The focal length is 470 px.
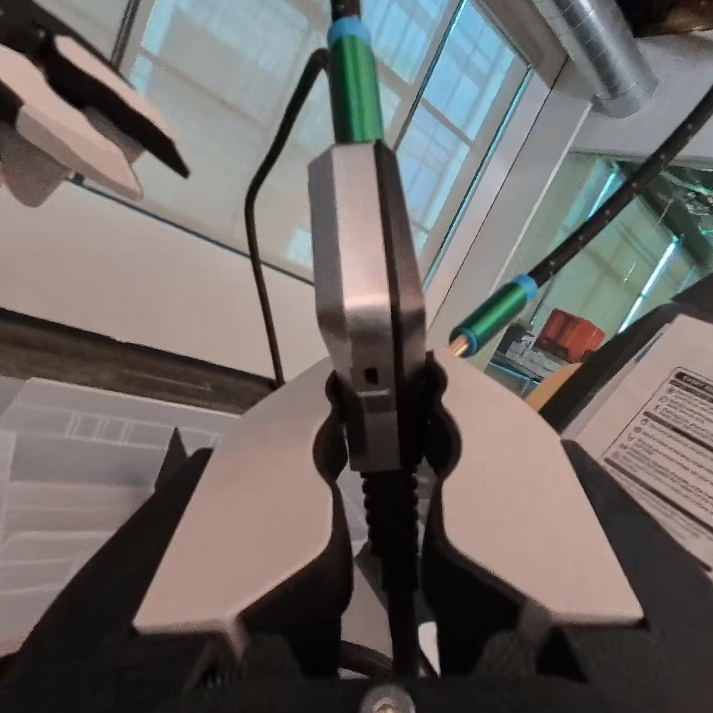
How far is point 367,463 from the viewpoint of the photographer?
110mm

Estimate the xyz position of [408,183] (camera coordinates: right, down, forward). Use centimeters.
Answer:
(39.8, -118.9, 338.3)

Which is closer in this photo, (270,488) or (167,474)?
(270,488)

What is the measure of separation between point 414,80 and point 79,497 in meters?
3.319

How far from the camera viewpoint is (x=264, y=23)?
2.661m

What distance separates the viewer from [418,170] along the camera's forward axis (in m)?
3.384

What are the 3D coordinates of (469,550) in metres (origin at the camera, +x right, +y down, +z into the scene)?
(0.018, 0.030, 0.069)

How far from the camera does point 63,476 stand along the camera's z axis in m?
0.494

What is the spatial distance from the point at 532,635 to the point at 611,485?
1.31 inches

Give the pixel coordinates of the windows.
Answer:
[258,9]

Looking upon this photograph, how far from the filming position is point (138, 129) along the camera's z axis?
0.292m

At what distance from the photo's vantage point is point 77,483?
50.0cm

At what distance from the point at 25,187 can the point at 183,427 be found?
0.332 meters

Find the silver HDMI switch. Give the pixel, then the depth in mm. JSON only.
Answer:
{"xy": [361, 276], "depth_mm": 86}

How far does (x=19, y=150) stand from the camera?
0.261m

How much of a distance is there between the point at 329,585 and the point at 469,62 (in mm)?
3826

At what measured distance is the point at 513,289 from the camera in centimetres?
14.1
